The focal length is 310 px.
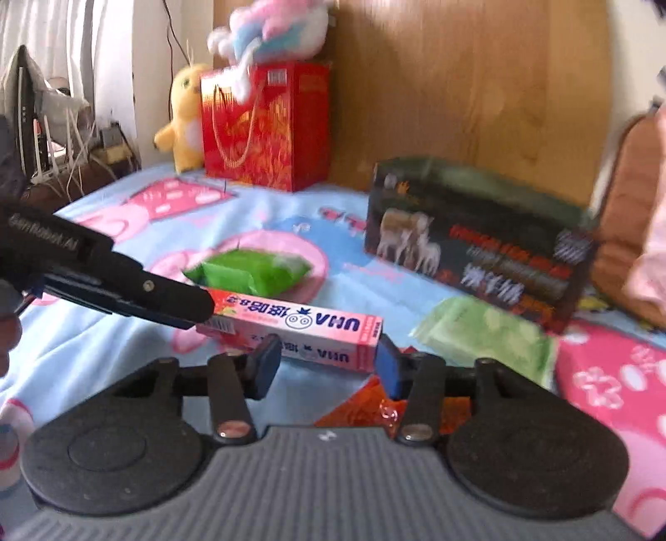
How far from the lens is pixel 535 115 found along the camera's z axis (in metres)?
0.287

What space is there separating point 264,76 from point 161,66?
0.446 metres

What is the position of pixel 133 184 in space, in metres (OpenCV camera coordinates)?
(-0.361, -0.156, 0.489)

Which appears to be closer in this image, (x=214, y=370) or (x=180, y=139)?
(x=214, y=370)

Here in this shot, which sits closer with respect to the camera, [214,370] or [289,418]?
[214,370]

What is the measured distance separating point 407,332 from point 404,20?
1.352 ft

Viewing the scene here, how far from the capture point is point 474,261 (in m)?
0.217

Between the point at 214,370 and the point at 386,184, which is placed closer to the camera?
the point at 214,370

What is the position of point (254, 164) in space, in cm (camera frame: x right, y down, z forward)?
(-11.0, -16.0, 45.4)

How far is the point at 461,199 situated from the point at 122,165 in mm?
739

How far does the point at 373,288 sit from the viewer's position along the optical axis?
9.41 inches

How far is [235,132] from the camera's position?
442mm

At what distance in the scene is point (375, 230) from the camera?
27.2 cm

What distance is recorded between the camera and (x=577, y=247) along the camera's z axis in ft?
0.519

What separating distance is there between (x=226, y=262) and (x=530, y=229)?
0.740 feet

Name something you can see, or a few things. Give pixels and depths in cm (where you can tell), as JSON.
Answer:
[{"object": "dark gift box", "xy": [479, 246], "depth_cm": 21.1}, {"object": "orange wrapper", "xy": [362, 408]}, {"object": "wooden headboard", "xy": [458, 83], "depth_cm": 33.0}, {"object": "yellow plush", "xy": [183, 121], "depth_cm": 49.1}, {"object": "pale-green packet", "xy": [487, 337], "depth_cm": 16.4}, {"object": "red gift bag", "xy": [267, 125], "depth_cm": 40.8}]

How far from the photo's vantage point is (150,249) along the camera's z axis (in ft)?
0.940

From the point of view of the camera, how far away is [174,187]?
46.1 cm
